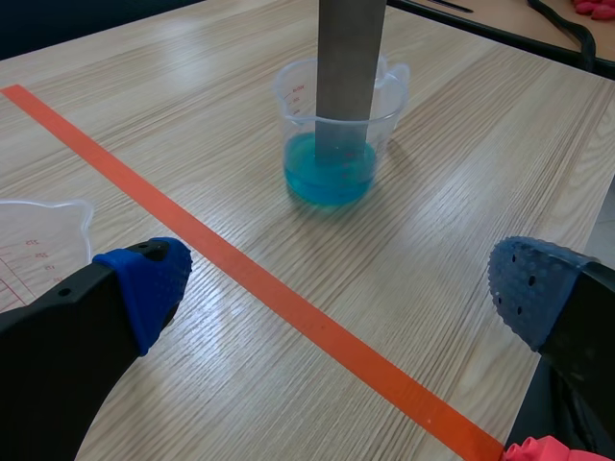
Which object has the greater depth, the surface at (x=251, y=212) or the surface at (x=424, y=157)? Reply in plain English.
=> The surface at (x=424, y=157), it's more distant.
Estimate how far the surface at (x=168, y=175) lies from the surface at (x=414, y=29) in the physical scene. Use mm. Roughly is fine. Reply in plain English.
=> 456 mm
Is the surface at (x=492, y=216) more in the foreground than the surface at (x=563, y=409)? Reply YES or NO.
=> NO.
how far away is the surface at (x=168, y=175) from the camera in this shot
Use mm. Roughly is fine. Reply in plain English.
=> It's 321 mm away.
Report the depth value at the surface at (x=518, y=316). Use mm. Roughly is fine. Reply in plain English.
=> Depth: 103 mm.
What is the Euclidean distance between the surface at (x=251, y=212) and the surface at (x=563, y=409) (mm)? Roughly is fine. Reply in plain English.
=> Just about 239 mm.
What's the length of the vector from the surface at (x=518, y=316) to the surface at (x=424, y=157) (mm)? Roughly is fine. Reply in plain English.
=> 279 mm
